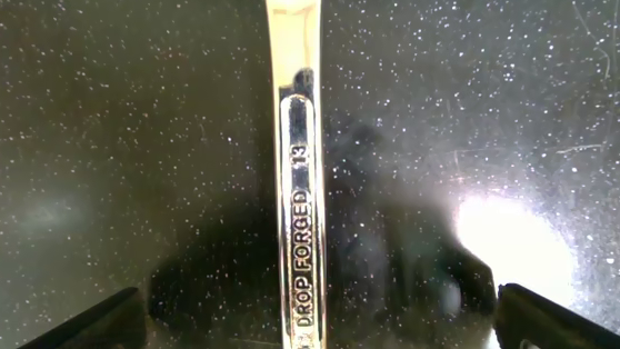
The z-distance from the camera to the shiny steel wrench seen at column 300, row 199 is 4 inches.
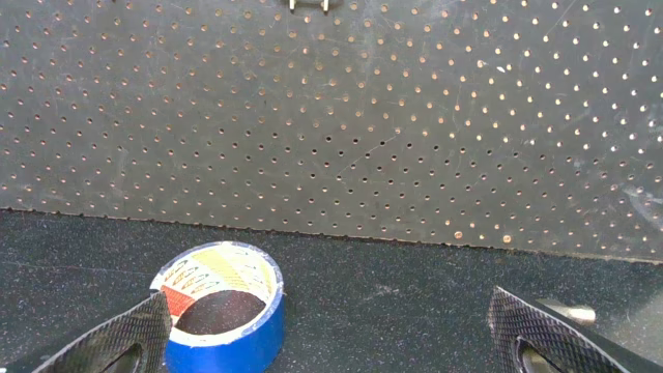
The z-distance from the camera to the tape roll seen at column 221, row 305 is 11 inches.
